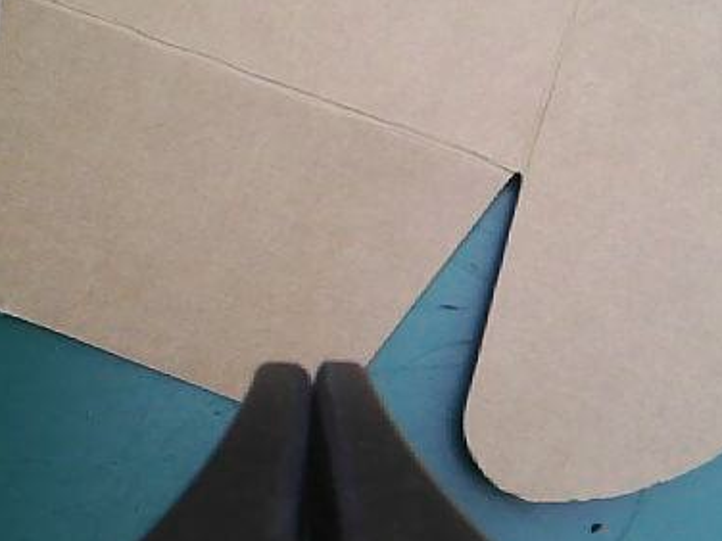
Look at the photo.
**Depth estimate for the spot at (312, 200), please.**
27.8 cm.

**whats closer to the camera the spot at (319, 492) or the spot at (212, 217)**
The spot at (319, 492) is nearer.

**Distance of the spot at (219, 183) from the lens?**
That's 27.7 cm.

